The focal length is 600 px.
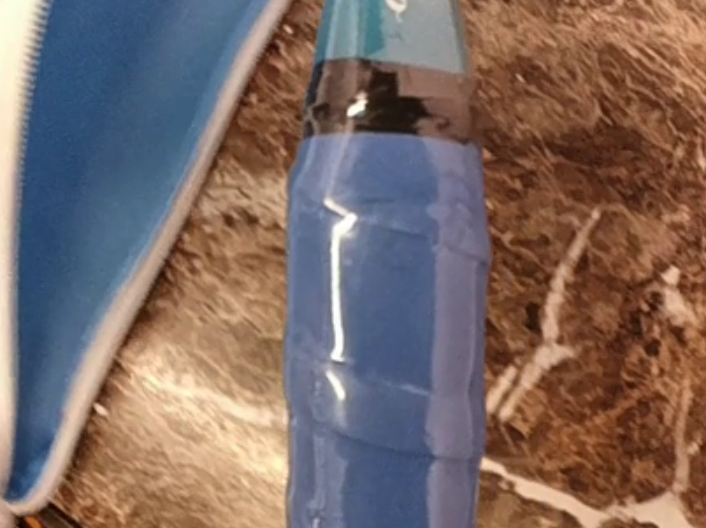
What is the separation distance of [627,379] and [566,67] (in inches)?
3.88

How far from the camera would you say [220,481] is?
0.175 m

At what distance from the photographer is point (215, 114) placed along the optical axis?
182 millimetres

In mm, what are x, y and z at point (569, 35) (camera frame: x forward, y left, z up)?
(175, -69, 74)

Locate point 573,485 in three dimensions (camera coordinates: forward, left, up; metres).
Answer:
(0.165, -0.066, -0.067)

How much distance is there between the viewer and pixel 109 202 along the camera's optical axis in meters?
0.181

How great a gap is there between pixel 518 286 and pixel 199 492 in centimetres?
11.6

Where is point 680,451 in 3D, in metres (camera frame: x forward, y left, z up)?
(0.162, -0.102, -0.058)

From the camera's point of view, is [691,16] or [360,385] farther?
[691,16]

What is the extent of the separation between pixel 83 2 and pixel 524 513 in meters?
0.220

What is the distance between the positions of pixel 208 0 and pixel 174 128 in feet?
0.148

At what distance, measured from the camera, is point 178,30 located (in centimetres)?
18.2

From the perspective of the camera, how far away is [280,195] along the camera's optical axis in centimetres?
17.9

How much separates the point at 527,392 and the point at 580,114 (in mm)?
86

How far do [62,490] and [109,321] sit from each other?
6.2 centimetres

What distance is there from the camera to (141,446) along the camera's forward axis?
17.8 centimetres

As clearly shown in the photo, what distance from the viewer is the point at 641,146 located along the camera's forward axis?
0.560 ft

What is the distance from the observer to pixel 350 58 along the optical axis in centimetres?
6.9

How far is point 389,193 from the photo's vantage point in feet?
0.220

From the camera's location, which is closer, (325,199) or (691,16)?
(325,199)

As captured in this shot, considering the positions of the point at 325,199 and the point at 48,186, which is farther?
the point at 48,186
